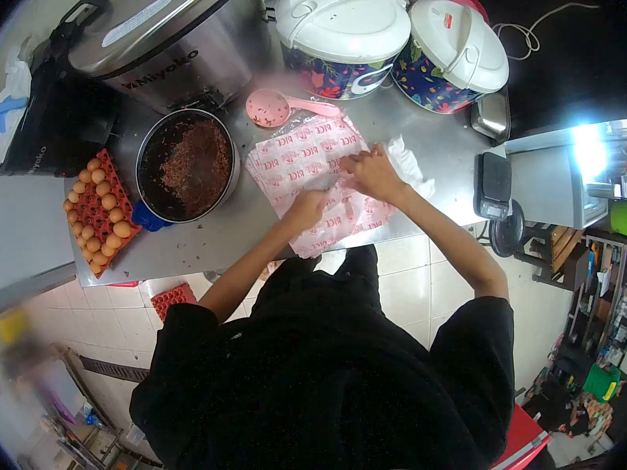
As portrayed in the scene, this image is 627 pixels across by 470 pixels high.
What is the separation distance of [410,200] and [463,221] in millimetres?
311

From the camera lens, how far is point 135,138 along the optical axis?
49.1 centimetres

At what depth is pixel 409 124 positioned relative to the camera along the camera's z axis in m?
0.53

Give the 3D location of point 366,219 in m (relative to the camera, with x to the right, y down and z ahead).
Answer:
(0.120, -0.036, 0.541)

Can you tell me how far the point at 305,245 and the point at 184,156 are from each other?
1.203 ft

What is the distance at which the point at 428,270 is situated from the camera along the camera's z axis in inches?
55.43

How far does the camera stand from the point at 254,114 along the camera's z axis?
19.47 inches

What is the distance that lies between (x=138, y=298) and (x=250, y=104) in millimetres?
1582

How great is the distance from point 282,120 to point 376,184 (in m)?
0.28

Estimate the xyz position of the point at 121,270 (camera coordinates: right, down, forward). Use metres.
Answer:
(-0.574, 0.105, 0.552)

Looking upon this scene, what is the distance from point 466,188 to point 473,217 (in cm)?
8.3

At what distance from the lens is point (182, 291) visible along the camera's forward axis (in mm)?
1246

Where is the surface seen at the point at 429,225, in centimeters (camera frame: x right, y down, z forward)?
(18.7, -1.5, 35.9)

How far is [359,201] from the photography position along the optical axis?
50.4 centimetres

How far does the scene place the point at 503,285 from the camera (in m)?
0.28

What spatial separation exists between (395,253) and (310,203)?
116.6 cm

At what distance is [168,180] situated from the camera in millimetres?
509

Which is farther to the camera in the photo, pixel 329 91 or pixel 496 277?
pixel 329 91

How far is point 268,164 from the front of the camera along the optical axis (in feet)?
1.73
